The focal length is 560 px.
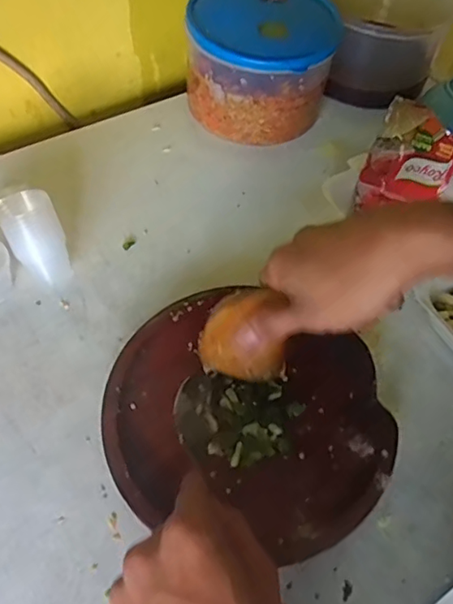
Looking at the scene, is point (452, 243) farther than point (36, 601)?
No

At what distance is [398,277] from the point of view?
287mm

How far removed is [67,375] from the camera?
0.417 metres

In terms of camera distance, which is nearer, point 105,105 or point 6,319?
point 6,319

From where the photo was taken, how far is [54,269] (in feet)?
1.455

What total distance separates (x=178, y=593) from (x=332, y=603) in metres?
0.148

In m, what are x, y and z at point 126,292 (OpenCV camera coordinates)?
(-0.082, -0.008, 0.460)

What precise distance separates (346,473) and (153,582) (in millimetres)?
162

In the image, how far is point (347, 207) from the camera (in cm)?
50.1

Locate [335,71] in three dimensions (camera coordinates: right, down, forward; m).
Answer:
(0.115, -0.242, 0.582)

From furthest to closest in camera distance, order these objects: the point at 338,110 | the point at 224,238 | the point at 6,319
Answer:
the point at 338,110, the point at 224,238, the point at 6,319

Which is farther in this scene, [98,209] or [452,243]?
[98,209]

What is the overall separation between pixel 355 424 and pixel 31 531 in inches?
8.77

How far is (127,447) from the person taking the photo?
36.3 centimetres

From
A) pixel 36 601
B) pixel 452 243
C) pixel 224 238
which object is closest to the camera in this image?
pixel 452 243

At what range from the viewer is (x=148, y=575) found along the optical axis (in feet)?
0.820

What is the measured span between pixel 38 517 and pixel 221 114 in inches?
15.36

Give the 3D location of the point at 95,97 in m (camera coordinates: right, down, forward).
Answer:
(-0.149, -0.232, 0.629)

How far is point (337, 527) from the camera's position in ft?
1.113

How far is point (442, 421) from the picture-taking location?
41.6 centimetres

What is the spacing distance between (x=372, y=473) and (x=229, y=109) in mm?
359

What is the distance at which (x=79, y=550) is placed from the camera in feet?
1.152
